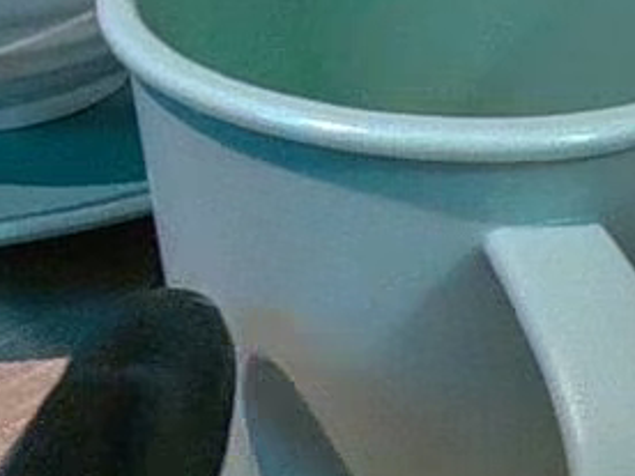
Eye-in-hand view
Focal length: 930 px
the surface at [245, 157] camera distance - 92 millimeters
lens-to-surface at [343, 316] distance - 97 millimeters
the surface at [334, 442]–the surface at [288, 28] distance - 68 millimeters
